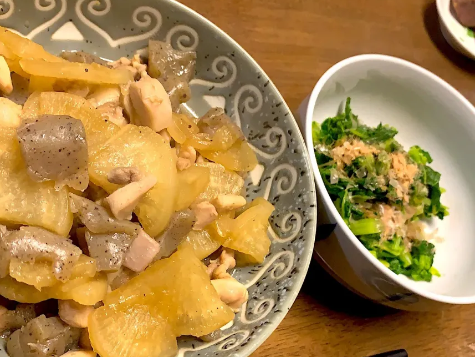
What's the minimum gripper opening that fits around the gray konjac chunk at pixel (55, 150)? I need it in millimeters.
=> About 33 mm
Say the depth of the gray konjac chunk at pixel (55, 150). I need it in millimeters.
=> About 224 mm
